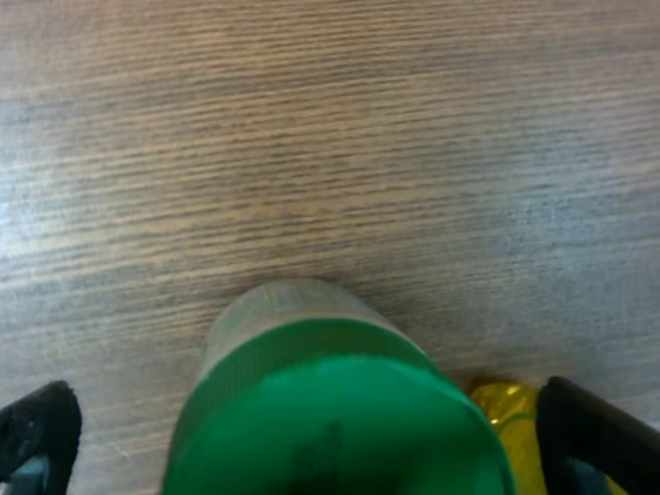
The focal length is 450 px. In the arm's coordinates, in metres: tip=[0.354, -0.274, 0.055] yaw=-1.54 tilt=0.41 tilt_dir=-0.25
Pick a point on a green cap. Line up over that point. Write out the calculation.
Green cap: pixel (336, 411)
Going straight down, the gripper lands at: (305, 406)
Offset right in the picture ≈ 0.002 m
Offset up in the picture ≈ 0.008 m
Picture right, in the arm's axes = (cos(yaw), sin(yaw)) = (cos(-1.54), sin(-1.54)) = (0.031, -1.000)
Picture up, in the arm's axes = (-sin(yaw), cos(yaw)) = (1.000, 0.031)
Move = offset right × picture right + offset up × picture up = 0.002 × (0.031, -1.000) + 0.008 × (1.000, 0.031) = (0.008, -0.002) m
Target = tip + move = (0.354, -0.274) + (0.008, -0.002) = (0.362, -0.276) m
Length of the move = √(0.008² + (-0.002)²) = 0.008 m
Lined up before the move (within 0.02 m)? 0.008 < 0.02, so yes
